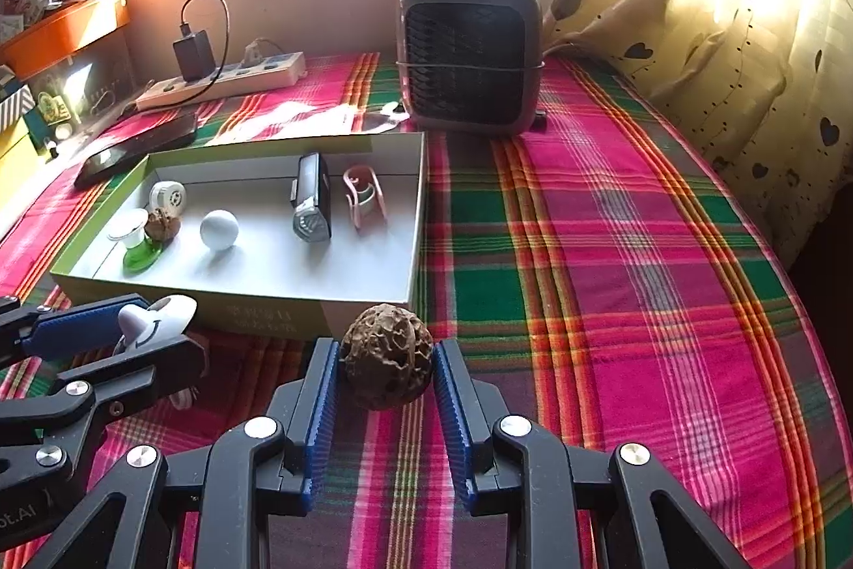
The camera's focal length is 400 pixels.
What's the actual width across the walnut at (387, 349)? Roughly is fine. 26mm
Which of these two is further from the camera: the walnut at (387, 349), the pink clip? the pink clip
